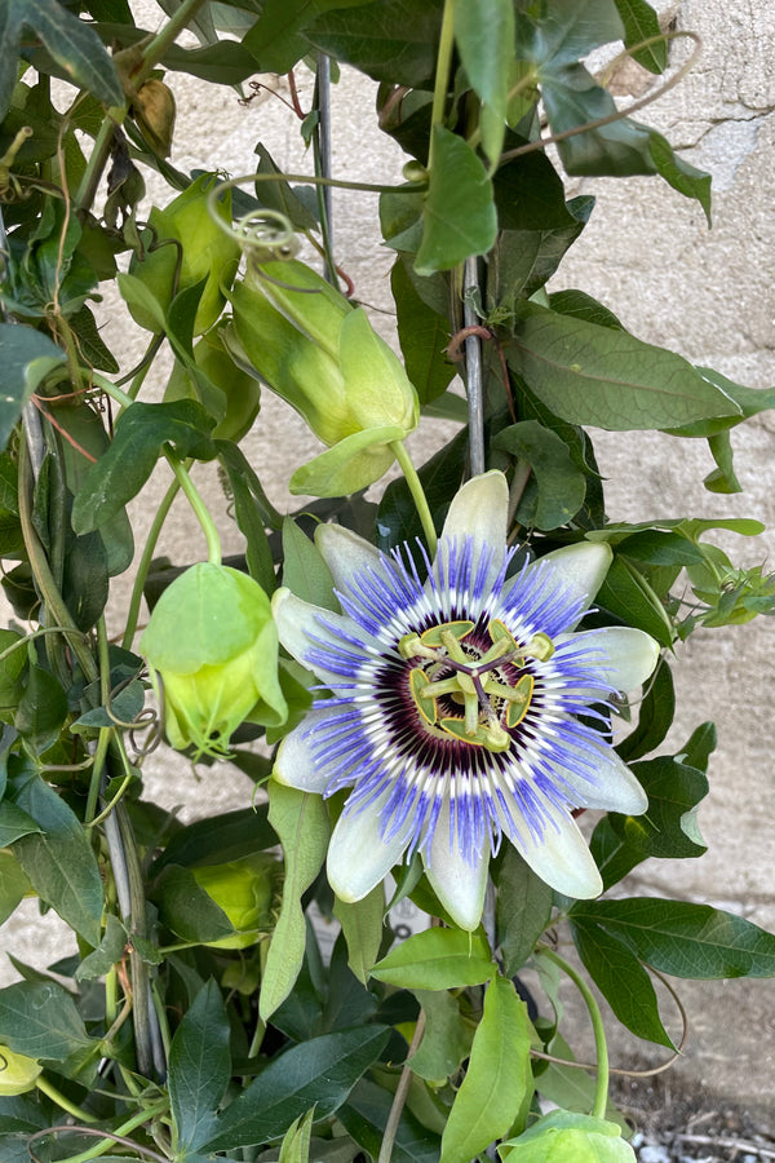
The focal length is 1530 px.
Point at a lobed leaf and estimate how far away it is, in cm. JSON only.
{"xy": [299, 1087], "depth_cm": 31.5}
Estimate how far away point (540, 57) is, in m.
0.262
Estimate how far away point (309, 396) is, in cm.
28.7
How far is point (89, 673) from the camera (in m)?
0.304
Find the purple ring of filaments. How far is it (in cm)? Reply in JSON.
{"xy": [451, 764], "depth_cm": 30.5}
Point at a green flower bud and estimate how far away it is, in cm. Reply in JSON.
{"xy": [326, 363], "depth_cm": 28.6}
